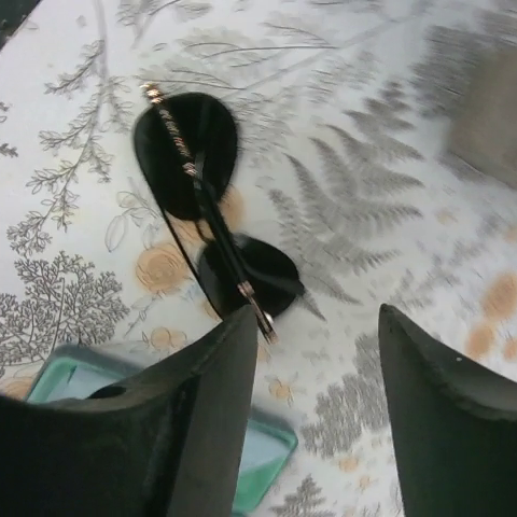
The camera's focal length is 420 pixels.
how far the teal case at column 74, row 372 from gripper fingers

Roughly 147 millimeters.

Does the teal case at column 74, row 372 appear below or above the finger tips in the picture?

Below.

